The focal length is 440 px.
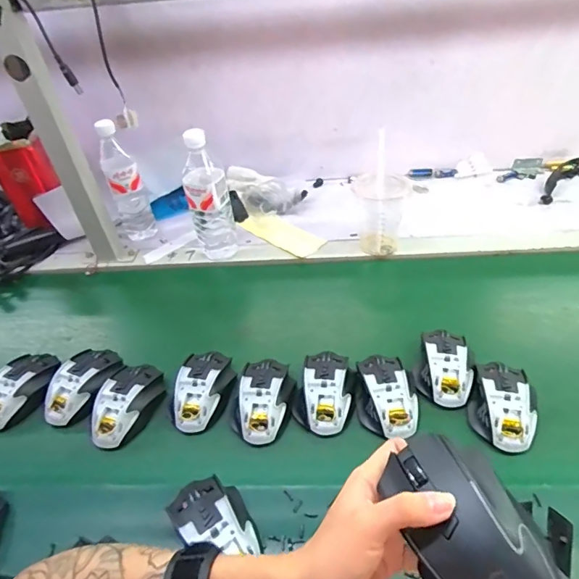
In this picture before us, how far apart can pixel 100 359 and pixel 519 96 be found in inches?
35.68

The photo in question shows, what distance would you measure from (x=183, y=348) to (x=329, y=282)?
262 millimetres

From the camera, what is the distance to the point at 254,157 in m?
0.99

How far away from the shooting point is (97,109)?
2.415 feet

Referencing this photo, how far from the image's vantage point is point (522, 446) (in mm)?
501

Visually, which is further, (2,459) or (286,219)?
(286,219)

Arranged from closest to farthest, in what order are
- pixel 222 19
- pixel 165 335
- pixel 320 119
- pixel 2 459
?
pixel 2 459, pixel 165 335, pixel 222 19, pixel 320 119

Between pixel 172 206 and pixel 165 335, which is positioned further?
pixel 172 206

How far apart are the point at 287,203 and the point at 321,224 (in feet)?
0.26

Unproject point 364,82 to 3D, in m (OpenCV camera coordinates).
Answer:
(0.148, -0.411, 0.876)

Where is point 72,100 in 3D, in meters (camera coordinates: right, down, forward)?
(-0.325, -0.284, 0.666)

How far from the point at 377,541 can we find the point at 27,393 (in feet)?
1.73

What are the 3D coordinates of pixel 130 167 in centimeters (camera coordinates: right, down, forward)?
(-28.6, -21.9, 79.8)

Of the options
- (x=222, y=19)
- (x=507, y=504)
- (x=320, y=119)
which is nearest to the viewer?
(x=507, y=504)

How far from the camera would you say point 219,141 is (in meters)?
0.99

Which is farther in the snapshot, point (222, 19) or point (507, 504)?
point (222, 19)

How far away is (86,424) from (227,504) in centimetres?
24.0

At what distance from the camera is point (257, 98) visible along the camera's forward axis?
926 mm

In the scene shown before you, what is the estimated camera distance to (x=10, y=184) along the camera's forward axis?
0.85 m

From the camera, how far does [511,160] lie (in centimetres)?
95.8

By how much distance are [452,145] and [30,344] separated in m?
0.89

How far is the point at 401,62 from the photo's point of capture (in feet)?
2.78

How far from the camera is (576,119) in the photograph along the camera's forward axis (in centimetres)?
90.1
